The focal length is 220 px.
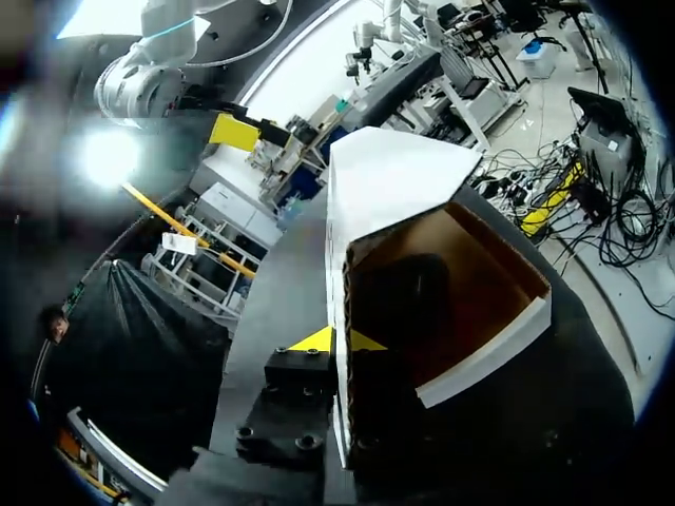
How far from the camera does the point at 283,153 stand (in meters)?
4.506

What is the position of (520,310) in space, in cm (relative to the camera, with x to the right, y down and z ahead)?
(10.8, 3.8, 9.7)

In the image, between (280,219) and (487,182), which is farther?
(280,219)

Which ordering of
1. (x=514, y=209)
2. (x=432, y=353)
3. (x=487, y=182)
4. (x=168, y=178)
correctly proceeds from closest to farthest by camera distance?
(x=432, y=353) → (x=514, y=209) → (x=487, y=182) → (x=168, y=178)

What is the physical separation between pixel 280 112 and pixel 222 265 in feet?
10.962

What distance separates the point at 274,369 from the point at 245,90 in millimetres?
5095

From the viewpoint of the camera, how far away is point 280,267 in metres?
0.573

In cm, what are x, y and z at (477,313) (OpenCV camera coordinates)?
(9.0, 4.3, 12.1)

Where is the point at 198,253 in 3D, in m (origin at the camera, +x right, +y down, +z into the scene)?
(-2.301, 0.094, 3.140)

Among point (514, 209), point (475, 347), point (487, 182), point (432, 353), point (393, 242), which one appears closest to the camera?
point (475, 347)

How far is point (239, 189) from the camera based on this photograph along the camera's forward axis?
448.6 centimetres

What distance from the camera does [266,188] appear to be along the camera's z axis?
465.9cm

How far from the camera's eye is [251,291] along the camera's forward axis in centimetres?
70.2

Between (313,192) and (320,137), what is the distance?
1162mm

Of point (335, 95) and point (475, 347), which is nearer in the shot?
point (475, 347)

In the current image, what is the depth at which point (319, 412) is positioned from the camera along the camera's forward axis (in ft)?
0.180

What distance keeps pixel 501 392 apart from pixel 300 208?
4.083 meters

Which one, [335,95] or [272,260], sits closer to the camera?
[272,260]

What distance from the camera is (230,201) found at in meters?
4.144

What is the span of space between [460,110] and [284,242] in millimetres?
1346

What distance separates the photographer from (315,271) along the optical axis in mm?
369

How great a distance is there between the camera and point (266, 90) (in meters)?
3.702

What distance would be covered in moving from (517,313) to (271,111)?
515.5 centimetres
